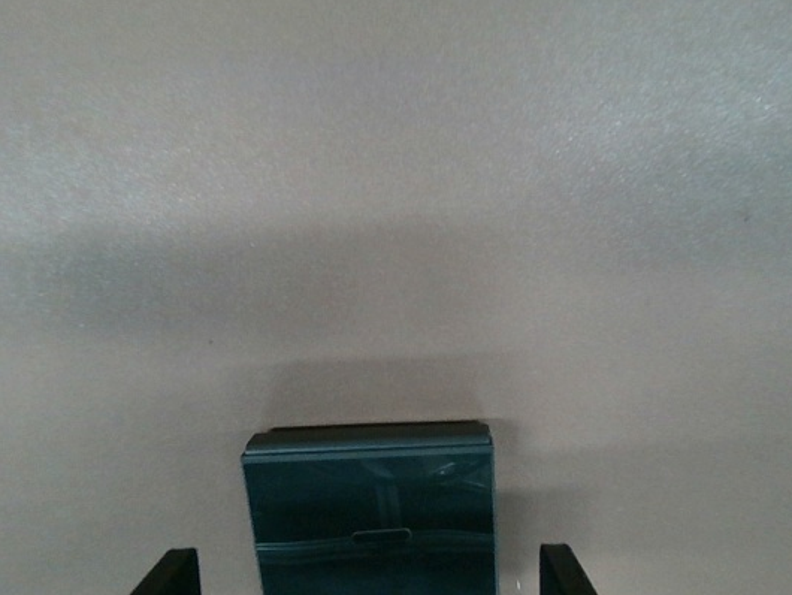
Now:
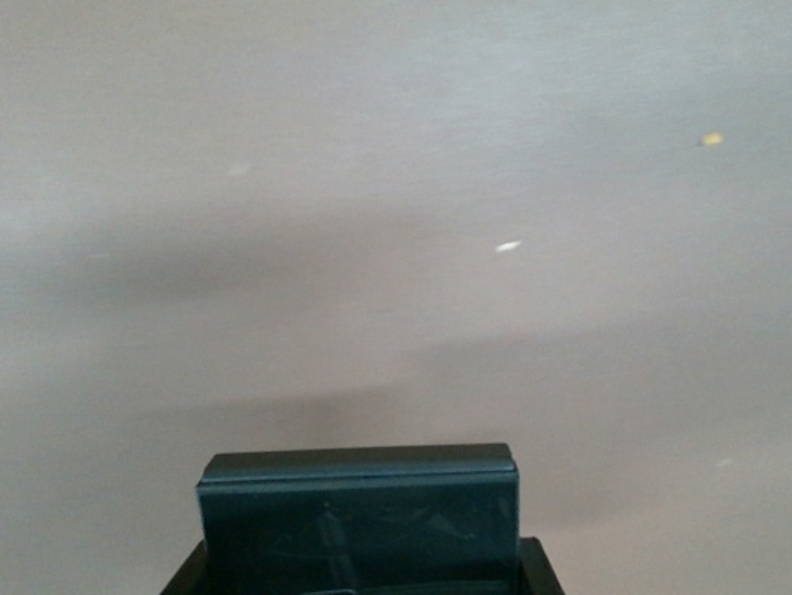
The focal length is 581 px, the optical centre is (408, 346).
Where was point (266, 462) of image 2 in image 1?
moved
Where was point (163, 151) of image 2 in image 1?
out of view
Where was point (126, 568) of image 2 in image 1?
[783, 566]
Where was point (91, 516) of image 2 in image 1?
[772, 489]
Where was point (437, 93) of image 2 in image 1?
out of view
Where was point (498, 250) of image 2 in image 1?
out of view
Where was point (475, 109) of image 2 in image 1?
out of view
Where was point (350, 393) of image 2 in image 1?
out of view
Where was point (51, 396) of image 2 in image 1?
out of view
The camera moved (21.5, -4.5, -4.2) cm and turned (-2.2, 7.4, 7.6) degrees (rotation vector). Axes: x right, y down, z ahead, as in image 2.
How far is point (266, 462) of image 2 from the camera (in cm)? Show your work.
In image 1: it moved, so can't triangulate
Depth by eye ≈ 13.2 cm
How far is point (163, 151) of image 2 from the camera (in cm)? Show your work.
In image 1: out of view, so can't triangulate
Depth by eye ≈ 19.2 cm
